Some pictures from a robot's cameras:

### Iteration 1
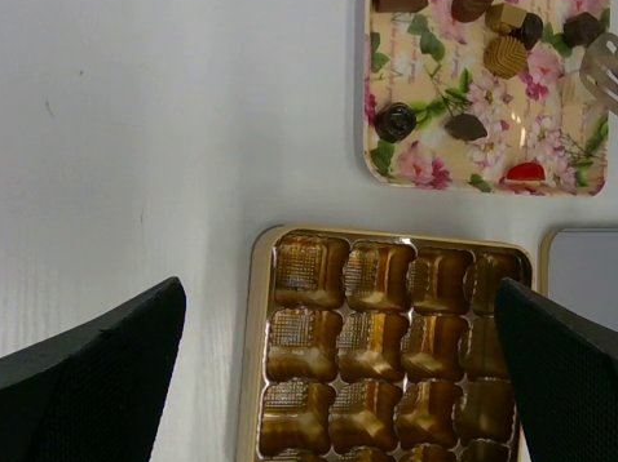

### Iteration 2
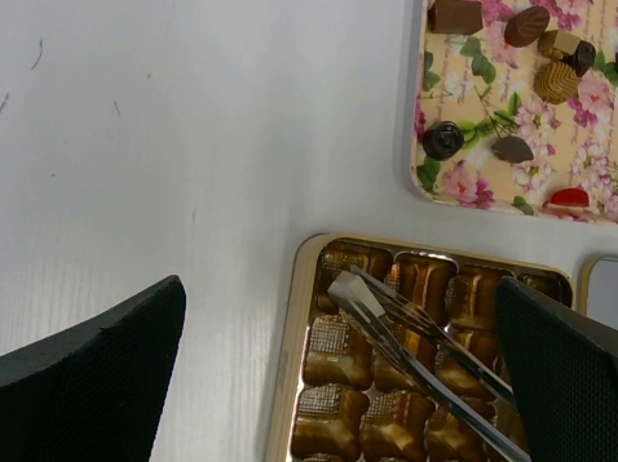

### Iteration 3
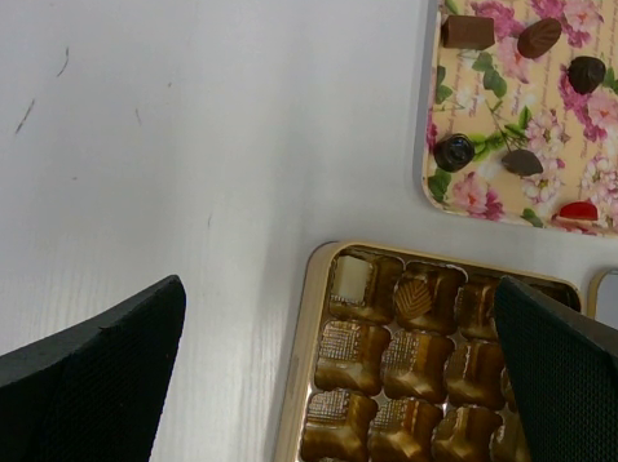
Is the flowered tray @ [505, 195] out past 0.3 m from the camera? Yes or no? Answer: Yes.
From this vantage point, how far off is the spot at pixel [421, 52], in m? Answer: Roughly 0.366 m.
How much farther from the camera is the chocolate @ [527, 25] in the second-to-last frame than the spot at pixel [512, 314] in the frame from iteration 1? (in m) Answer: 0.230 m.
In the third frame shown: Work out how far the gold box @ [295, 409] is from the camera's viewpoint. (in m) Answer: Roughly 0.302 m.
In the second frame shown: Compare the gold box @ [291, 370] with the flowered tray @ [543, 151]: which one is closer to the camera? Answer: The gold box.
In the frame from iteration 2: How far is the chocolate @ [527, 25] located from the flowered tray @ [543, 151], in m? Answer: Roughly 0.094 m.
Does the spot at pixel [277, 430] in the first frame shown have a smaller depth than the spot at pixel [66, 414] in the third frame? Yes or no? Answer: No.
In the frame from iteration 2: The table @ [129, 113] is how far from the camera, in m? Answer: Roughly 0.322 m.
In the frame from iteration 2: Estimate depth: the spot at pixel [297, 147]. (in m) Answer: Roughly 0.343 m.
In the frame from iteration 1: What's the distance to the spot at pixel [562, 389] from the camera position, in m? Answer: Roughly 0.100 m.
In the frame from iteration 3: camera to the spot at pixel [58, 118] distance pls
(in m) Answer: Roughly 0.322 m.
